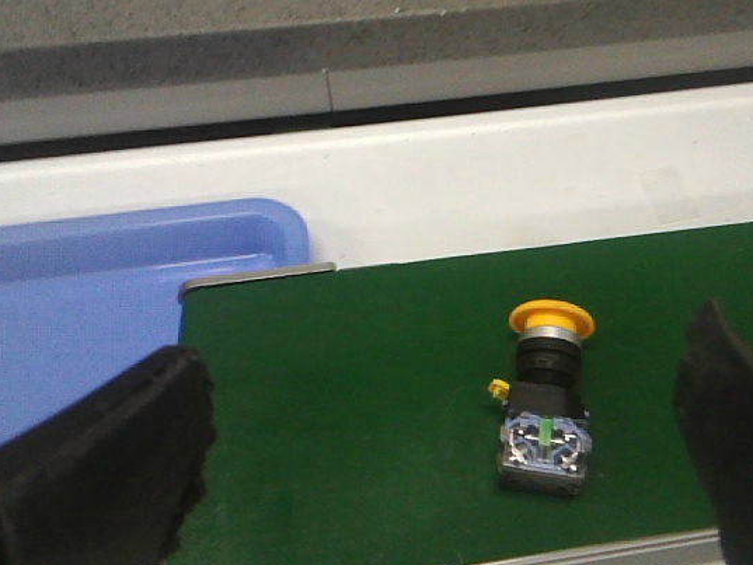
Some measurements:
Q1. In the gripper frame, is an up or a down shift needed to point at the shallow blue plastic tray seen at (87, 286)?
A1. down

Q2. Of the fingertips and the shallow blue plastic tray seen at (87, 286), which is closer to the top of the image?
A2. the shallow blue plastic tray seen at (87, 286)

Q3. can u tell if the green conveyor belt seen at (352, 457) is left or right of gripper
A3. left

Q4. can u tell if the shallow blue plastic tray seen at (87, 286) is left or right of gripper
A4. left

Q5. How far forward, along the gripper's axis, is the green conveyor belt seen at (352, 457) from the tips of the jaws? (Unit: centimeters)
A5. roughly 14.4 cm

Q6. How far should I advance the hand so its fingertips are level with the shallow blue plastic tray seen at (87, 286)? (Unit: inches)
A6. roughly 11.4 in

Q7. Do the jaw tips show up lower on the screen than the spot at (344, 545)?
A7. no

